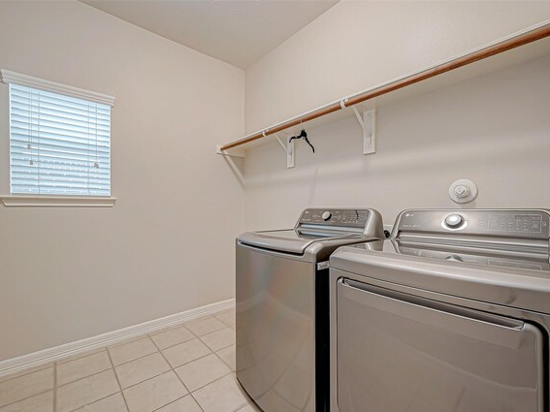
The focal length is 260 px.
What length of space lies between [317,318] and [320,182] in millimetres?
1159

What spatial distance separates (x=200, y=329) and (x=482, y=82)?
2.53 m

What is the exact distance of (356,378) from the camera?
2.93ft

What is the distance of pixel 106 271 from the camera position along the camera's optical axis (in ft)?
6.52

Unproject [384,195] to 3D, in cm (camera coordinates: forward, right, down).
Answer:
(159, 68, -7)

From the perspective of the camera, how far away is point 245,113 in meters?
2.80

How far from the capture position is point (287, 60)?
228 cm

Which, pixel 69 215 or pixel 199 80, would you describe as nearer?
pixel 69 215

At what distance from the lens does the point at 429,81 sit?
126 cm

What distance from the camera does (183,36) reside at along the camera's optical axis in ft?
7.39

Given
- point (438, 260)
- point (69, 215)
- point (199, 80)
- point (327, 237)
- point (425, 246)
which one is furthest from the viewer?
point (199, 80)

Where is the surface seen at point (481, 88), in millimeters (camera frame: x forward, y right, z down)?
(1216, 990, -562)

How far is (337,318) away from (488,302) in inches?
19.1

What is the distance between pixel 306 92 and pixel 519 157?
146 centimetres

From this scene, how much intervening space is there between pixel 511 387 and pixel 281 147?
81.0 inches

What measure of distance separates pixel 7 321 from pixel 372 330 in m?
2.18

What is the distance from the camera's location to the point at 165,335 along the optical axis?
6.88 ft

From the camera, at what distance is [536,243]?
0.92 meters

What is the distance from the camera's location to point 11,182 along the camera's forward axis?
1636mm

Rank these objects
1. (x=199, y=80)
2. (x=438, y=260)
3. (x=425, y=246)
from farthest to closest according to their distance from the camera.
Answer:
1. (x=199, y=80)
2. (x=425, y=246)
3. (x=438, y=260)

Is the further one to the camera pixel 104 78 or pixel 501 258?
pixel 104 78

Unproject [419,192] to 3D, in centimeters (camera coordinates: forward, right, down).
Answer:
(143, 81, -8)

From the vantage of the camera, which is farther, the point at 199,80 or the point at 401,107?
the point at 199,80
